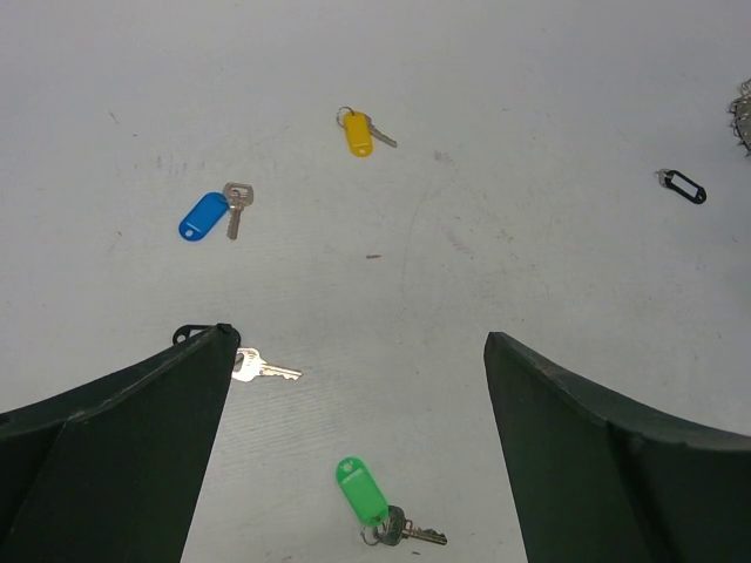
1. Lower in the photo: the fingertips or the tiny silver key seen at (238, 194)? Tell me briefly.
In the photo, the fingertips appear lower than the tiny silver key seen at (238, 194).
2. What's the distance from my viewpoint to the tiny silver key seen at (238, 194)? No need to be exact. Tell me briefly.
It's about 39 cm away.
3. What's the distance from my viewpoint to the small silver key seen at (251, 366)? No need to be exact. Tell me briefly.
It's about 34 cm away.
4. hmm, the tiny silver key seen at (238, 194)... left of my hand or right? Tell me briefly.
Confirmed: left.
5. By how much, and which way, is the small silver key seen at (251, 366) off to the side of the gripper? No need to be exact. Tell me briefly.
Just about 9 cm to the left.
